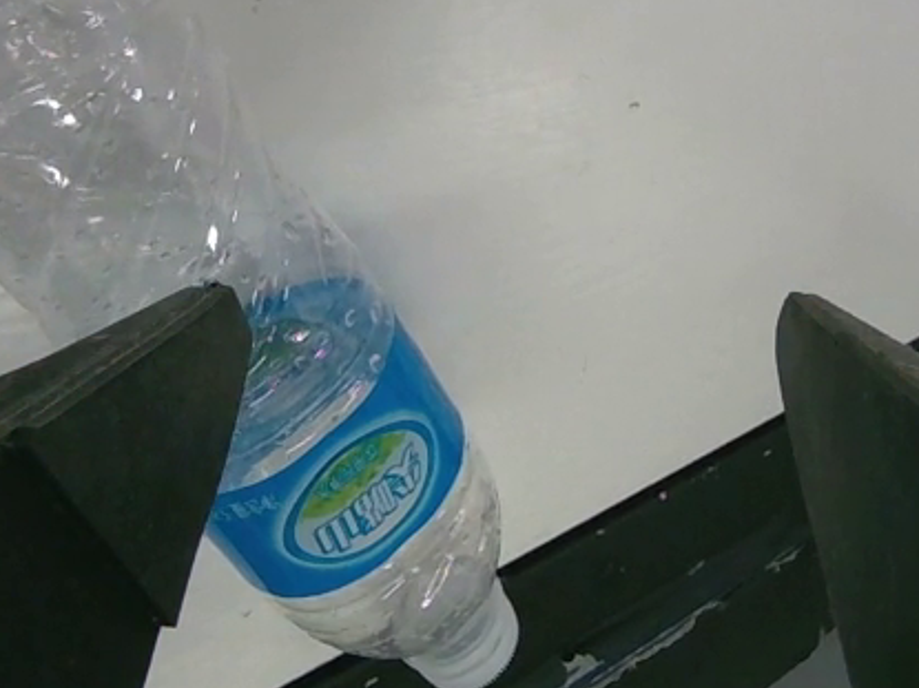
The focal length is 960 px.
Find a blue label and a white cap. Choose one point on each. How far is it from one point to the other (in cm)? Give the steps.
Blue label: pixel (306, 527), depth ≈ 20.0 cm
White cap: pixel (463, 666), depth ≈ 25.9 cm
Offset across the image ≈ 6.5 cm
Depth offset = 25.9 - 20.0 = 5.9 cm
Distance = sqrt(offset across the image^2 + depth offset^2) = sqrt(6.5^2 + 5.9^2) = 8.8 cm
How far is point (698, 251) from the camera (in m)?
0.339
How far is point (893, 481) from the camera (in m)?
0.099
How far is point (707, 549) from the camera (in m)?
0.384
